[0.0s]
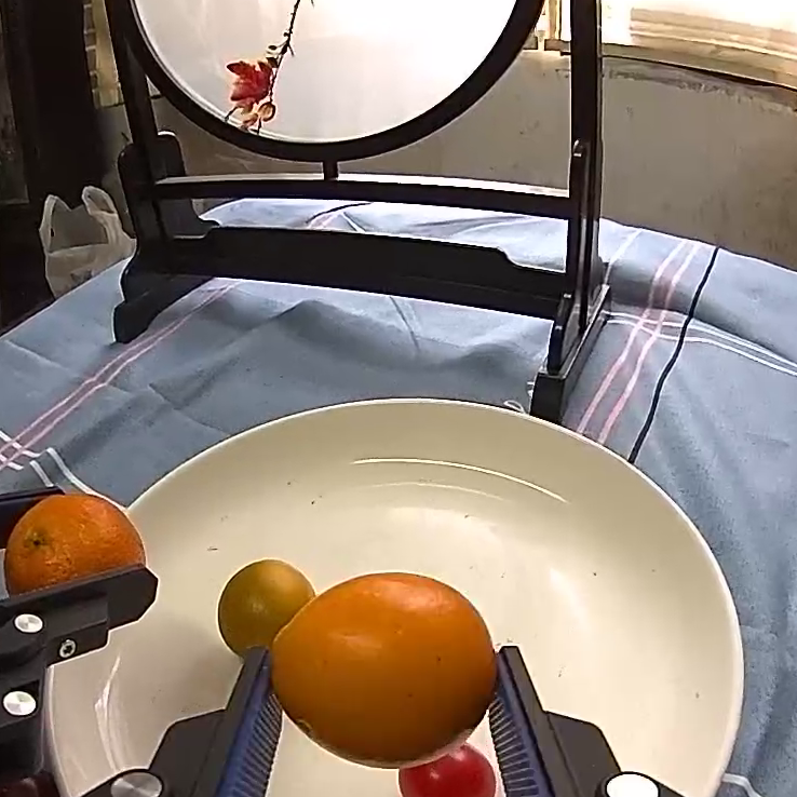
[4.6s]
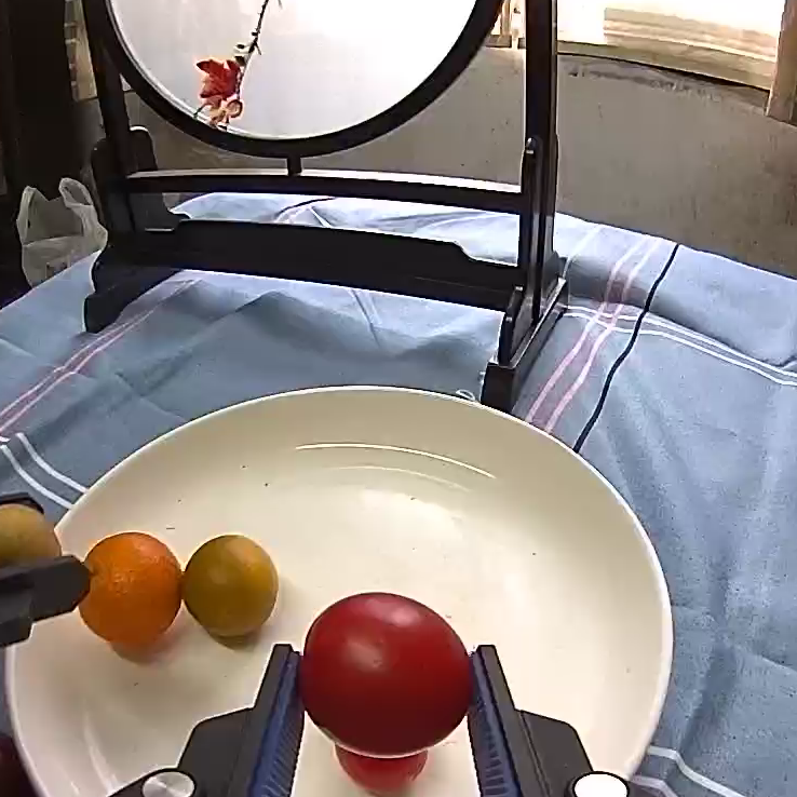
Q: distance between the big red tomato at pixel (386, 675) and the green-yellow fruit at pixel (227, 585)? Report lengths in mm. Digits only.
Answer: 150
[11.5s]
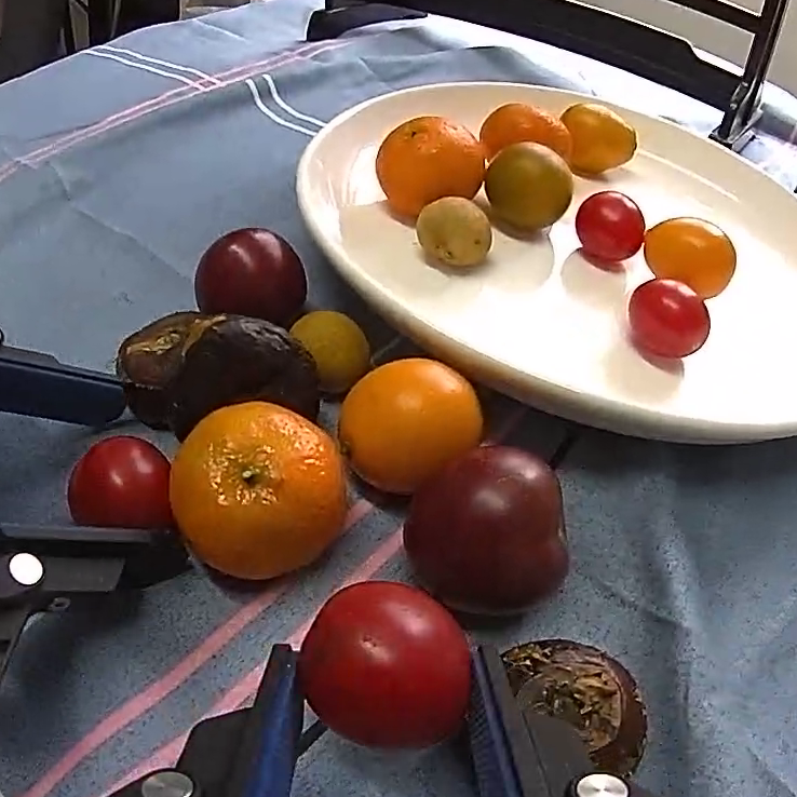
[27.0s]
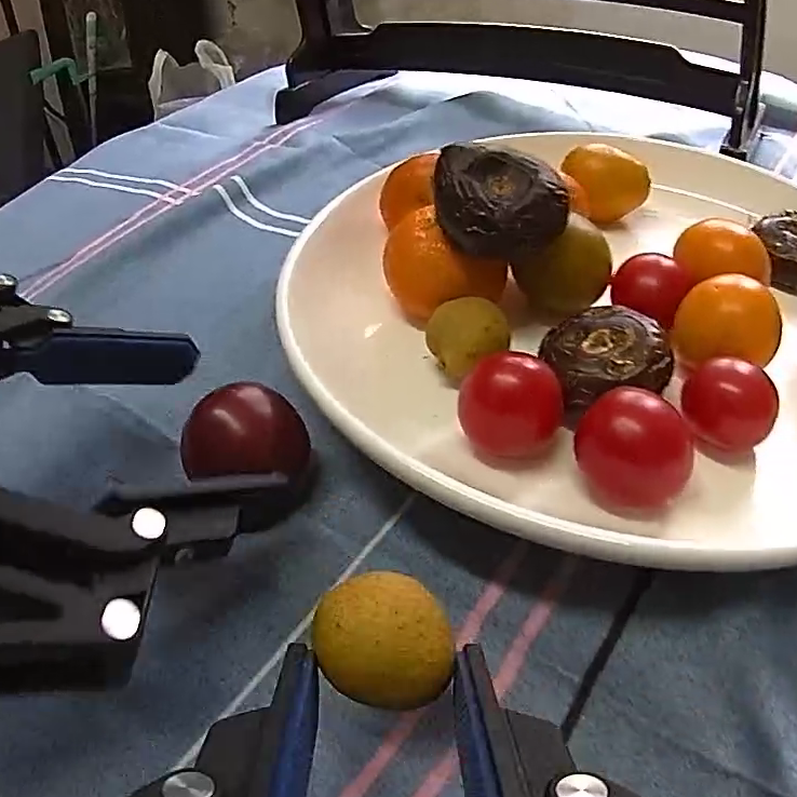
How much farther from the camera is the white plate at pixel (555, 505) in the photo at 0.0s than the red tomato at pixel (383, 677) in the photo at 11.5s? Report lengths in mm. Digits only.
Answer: 182
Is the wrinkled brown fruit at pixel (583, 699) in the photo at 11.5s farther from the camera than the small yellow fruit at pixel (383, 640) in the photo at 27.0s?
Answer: Yes
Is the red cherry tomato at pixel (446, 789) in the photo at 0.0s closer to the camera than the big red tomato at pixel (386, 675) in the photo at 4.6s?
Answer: No
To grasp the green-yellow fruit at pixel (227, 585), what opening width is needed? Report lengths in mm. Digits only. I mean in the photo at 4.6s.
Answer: 39
